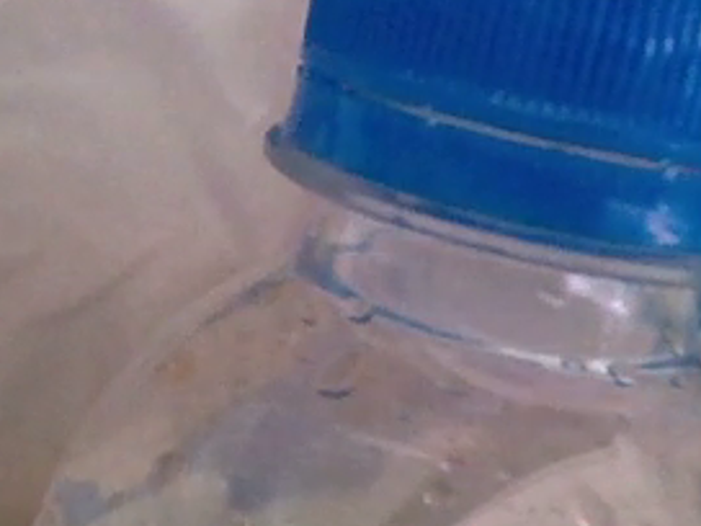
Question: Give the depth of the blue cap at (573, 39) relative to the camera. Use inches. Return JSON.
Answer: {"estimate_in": 2.5}

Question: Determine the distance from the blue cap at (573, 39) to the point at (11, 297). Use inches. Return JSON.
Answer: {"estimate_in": 7.7}

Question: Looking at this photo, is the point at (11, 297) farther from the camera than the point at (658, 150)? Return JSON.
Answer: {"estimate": true}

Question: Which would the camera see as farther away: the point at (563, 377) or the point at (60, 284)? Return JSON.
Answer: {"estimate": "point at (60, 284)"}

